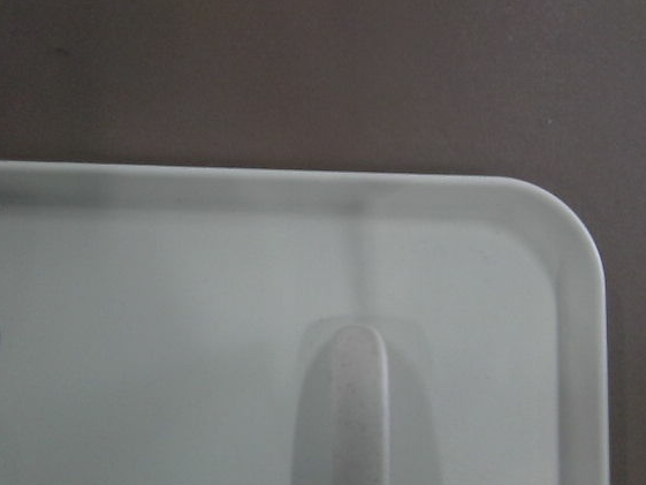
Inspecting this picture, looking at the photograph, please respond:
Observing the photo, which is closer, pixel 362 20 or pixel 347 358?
pixel 347 358

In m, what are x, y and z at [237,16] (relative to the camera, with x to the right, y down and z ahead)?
(-0.029, -0.077, 0.182)

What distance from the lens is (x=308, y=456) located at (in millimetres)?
164

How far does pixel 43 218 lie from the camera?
0.555 ft

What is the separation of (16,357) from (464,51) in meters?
0.18

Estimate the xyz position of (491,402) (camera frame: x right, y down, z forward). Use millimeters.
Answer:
(53, 51, 169)

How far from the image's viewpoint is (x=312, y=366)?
168 mm

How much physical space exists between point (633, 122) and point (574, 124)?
0.02 metres

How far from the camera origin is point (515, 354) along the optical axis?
17.1 centimetres

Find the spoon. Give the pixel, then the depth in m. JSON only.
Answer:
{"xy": [358, 414], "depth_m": 0.155}

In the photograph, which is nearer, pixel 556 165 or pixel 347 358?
pixel 347 358

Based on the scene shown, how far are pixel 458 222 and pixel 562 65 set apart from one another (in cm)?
6.8

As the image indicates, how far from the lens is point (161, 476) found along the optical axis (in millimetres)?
161

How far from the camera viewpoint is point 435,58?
18.4 cm

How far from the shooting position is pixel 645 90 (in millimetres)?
186

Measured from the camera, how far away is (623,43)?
7.39 inches

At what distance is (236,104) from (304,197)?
4.0 cm
